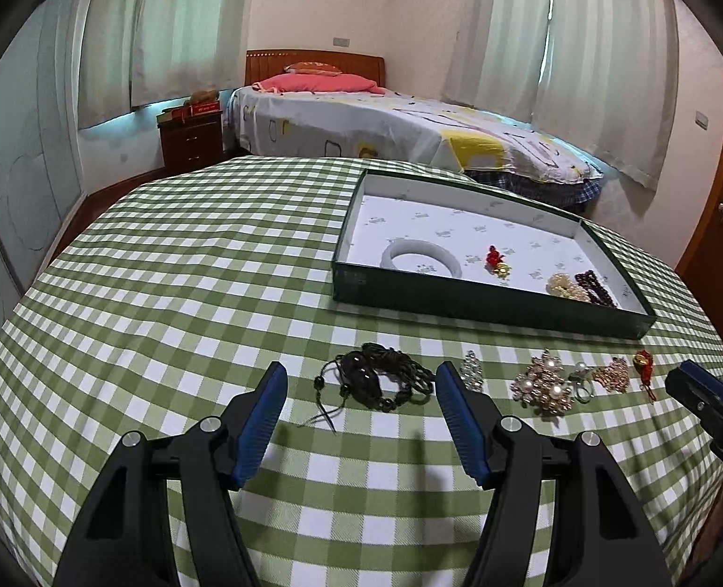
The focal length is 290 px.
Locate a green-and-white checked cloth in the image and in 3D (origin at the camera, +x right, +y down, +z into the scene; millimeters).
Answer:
(174,283), at (-155, -8, 203)

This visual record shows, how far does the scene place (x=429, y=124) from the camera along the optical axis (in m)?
0.549

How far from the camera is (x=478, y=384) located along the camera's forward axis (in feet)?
0.511

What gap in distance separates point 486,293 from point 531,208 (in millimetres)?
243

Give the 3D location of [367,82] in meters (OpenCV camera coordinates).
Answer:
(0.042, -1.623, 1.803)

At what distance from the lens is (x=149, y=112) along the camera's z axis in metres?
1.391

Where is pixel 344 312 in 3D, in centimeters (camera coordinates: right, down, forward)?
(-1.2, 1.3, 20.0)

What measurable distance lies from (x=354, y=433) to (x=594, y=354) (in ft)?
0.687

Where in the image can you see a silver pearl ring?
(582,382)

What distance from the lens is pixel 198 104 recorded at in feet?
4.684

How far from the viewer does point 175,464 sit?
0.187 ft

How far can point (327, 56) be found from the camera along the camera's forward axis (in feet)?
6.218

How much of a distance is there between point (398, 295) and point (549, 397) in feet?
0.399

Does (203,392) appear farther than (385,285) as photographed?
No

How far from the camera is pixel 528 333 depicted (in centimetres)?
19.9

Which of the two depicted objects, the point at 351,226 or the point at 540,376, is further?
the point at 351,226

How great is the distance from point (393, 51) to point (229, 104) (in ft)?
5.347

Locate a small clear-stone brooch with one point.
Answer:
(471, 371)

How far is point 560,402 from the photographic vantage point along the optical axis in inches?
5.41

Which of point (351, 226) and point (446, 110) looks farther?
point (446, 110)
